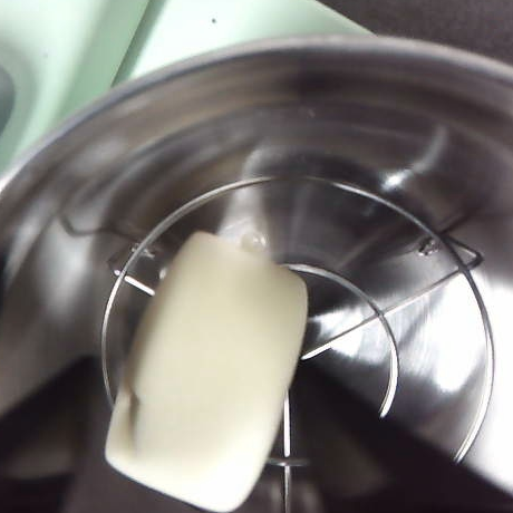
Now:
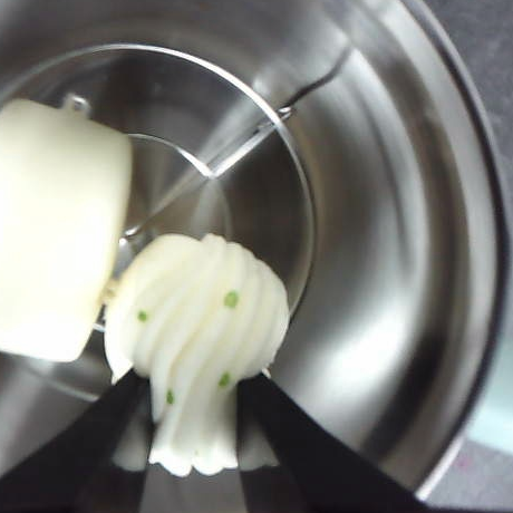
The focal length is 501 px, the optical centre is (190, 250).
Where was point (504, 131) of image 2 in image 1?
out of view
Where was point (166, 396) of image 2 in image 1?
out of view
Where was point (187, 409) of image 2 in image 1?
out of view
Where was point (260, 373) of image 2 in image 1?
on the gripper
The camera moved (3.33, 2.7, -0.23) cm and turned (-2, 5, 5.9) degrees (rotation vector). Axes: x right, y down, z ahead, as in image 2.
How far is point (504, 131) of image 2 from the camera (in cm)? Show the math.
In image 1: out of view, so can't triangulate
Estimated depth ≈ 22.0 cm
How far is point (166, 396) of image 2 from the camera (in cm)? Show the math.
In image 1: out of view, so can't triangulate
Estimated depth ≈ 10.9 cm
